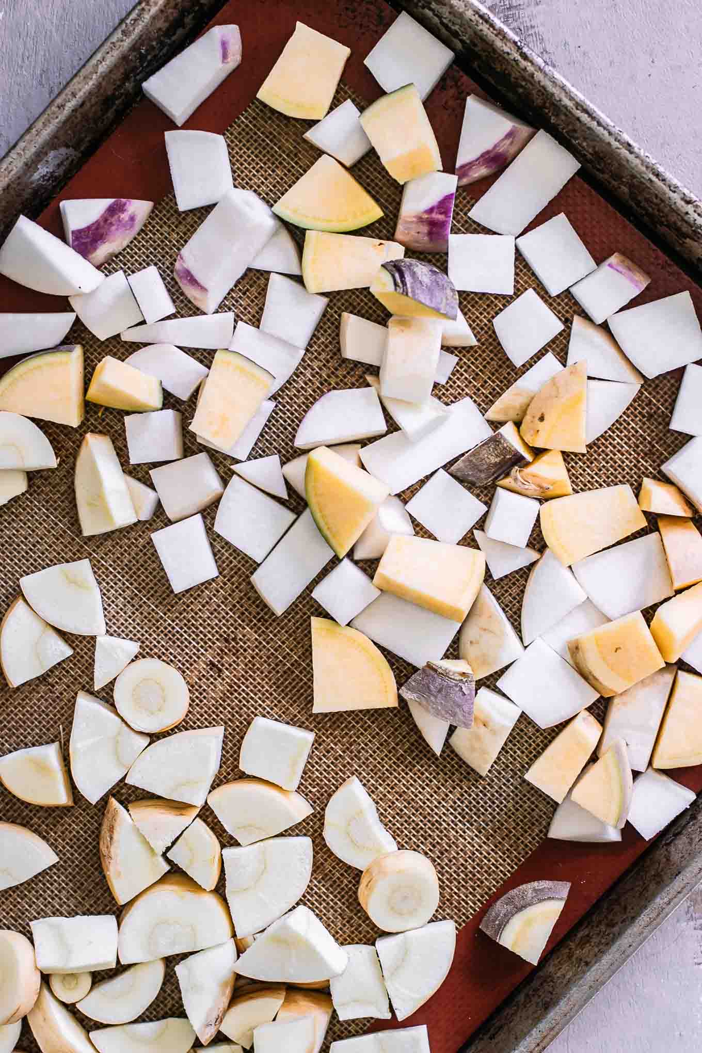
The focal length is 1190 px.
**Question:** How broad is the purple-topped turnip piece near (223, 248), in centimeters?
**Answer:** 2.3 cm

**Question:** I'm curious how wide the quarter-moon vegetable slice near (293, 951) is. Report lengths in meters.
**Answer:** 0.028 m

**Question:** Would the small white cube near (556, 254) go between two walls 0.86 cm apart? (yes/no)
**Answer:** No

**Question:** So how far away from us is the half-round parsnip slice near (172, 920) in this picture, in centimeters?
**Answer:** 46.1 cm

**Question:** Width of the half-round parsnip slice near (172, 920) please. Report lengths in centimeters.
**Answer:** 3.0 cm

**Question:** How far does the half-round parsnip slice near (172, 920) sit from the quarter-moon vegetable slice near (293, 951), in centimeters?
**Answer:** 4.9 cm

